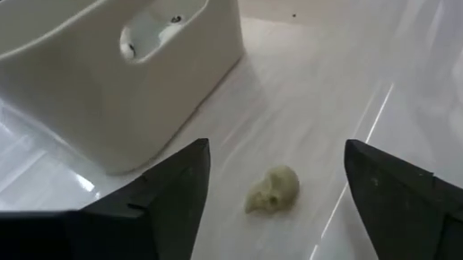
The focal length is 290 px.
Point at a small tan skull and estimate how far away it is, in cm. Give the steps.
Position in the image: (274, 188)
Edge pixels: (249, 190), (299, 190)
Span in pixels = 299 - 249 = 50 px
True span ≈ 2.1 cm
Distance = focal length · true span / span in pixels = 290 · 2.1 / 50 = 12.2 cm
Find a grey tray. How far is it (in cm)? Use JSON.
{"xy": [98, 72], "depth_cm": 10.7}
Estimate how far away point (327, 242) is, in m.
0.108
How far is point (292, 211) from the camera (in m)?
0.119
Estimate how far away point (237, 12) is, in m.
0.172
